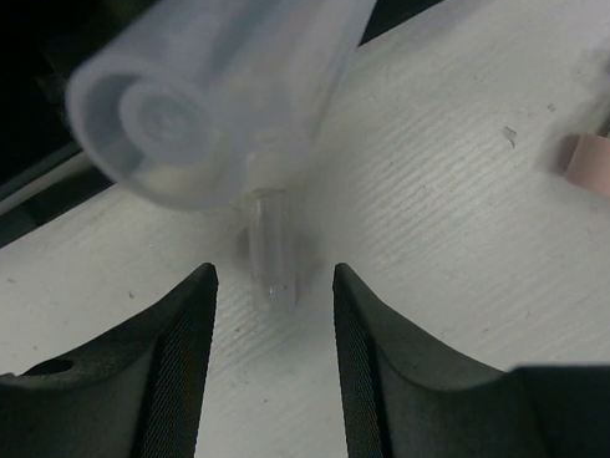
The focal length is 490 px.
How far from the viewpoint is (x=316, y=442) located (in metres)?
0.189

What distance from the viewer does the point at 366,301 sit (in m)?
0.113

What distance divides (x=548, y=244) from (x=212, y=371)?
0.416 feet

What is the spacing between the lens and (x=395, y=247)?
0.541ft

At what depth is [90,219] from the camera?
0.164 m

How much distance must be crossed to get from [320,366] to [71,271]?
9.5 centimetres

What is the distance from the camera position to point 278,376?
0.593 ft

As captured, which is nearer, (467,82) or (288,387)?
(467,82)

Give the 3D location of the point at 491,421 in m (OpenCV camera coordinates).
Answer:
(0.014, 0.015, 0.038)

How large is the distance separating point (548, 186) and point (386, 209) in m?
0.053

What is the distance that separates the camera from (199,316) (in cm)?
11.4

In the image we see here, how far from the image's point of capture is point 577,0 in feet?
0.463

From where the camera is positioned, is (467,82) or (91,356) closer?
(91,356)

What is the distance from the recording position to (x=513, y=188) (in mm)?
158

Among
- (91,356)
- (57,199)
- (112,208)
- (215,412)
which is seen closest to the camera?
(91,356)

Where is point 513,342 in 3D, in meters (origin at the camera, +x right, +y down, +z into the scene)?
(0.074, 0.041, 0.175)

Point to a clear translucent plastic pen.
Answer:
(228, 76)

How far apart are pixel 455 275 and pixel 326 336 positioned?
0.163 ft
